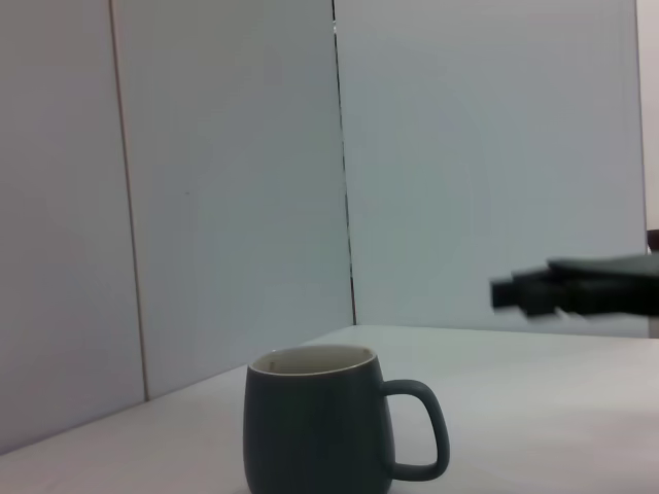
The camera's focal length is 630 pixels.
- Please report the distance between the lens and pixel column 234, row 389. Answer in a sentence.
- The distance between the lens and pixel column 234, row 389 is 25.4 inches.
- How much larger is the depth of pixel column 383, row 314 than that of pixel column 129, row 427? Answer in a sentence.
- Taking pixel column 129, row 427 as the reference, pixel column 383, row 314 is farther away by 14.8 inches.
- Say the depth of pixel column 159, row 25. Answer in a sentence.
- Pixel column 159, row 25 lies at roughly 25.4 inches from the camera.
